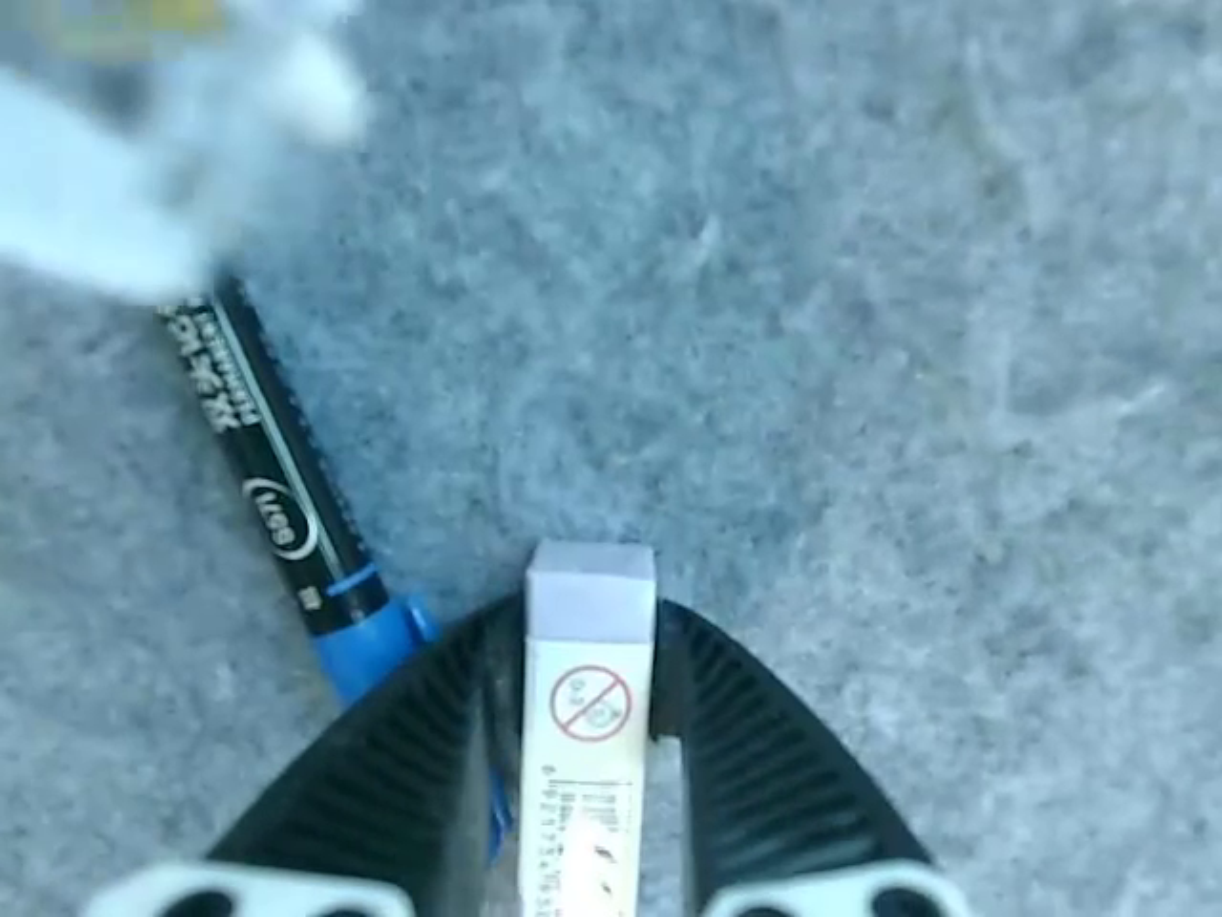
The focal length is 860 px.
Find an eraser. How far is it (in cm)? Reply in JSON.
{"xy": [592, 593], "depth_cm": 10.4}
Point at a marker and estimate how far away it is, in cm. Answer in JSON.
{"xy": [363, 629], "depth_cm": 11.0}
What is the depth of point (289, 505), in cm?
10.7
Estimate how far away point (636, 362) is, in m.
0.113
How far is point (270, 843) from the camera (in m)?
0.079
